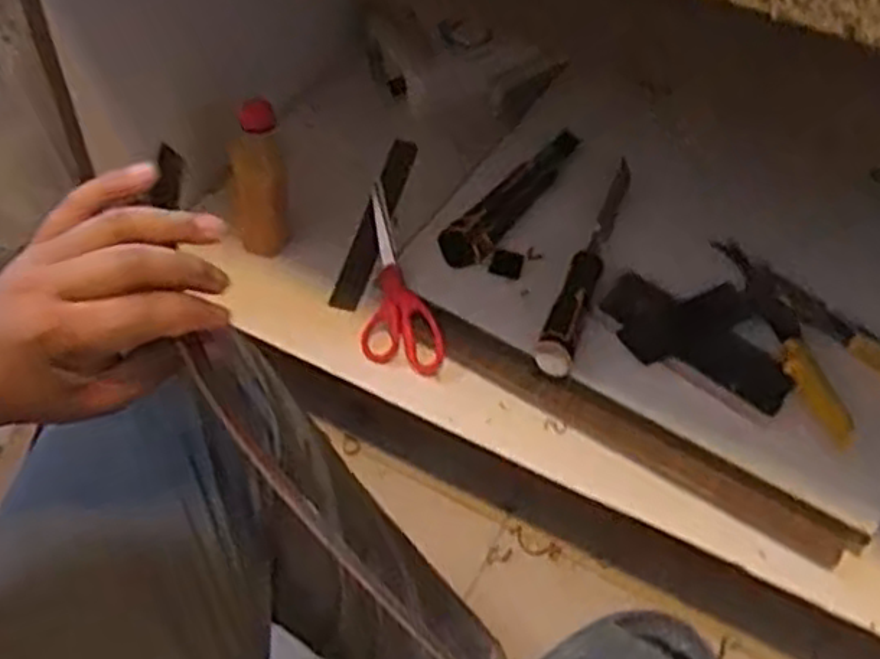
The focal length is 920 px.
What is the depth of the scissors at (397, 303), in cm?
89.3
